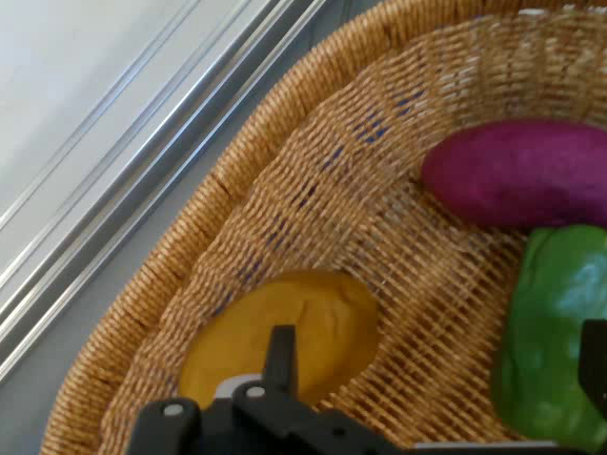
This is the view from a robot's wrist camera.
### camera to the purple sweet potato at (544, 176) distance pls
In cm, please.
about 25.6 centimeters

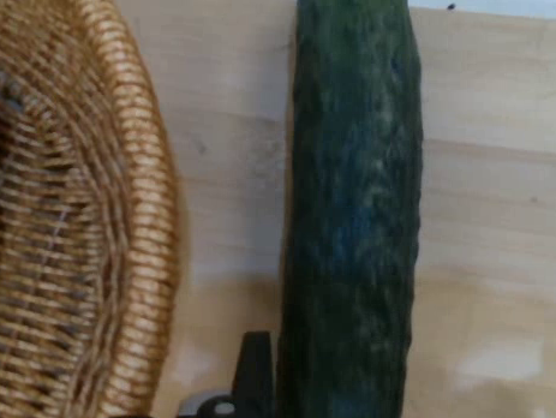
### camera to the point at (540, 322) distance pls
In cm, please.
about 22.2 centimeters

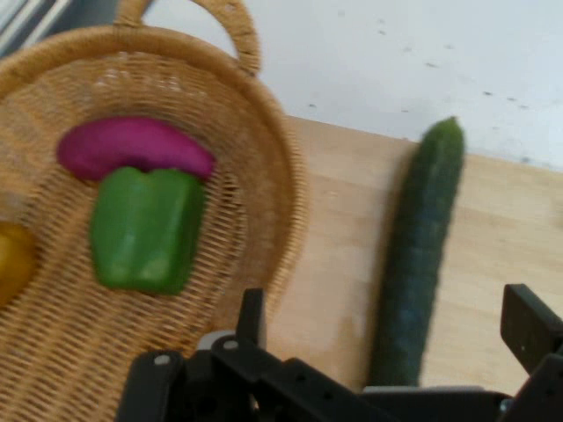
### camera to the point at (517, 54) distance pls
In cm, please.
about 44.5 centimeters

